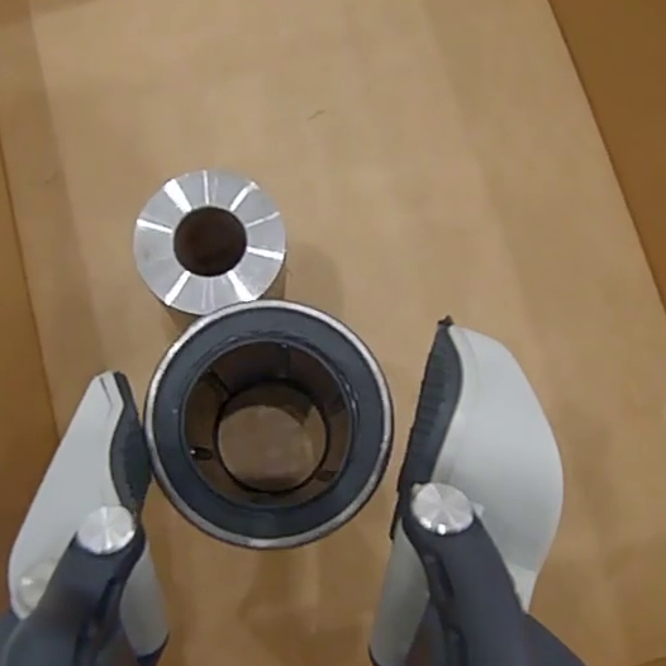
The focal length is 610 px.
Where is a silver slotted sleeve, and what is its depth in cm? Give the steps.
Pixel: (210, 236)
Edges: (135, 258), (284, 222)
Apparent size = √((284 - 135)² + (258 - 222)²) = 153 px
Real size ≈ 3.7 cm
Depth = focal length × real size / apparent size = 610 × 3.7 / 153 = 14.8 cm
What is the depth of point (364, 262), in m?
0.20
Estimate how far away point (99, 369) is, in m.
0.19
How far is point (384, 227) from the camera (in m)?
0.20
